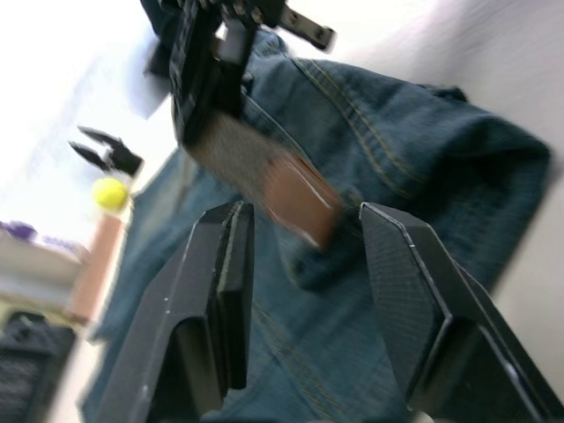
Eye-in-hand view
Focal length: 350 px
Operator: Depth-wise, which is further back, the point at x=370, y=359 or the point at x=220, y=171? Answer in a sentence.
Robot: In this photo, of the point at x=370, y=359 and the point at x=220, y=171, the more distant one is the point at x=220, y=171.
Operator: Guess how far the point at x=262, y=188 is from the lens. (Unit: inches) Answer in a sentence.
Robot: In this image, the depth of the point at x=262, y=188 is roughly 6.6 inches.
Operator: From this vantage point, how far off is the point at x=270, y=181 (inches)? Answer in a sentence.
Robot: By my estimate, the point at x=270, y=181 is 6.5 inches from the camera.
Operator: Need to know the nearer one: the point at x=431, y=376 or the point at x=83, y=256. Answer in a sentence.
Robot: Between the point at x=431, y=376 and the point at x=83, y=256, the one more in the foreground is the point at x=431, y=376.
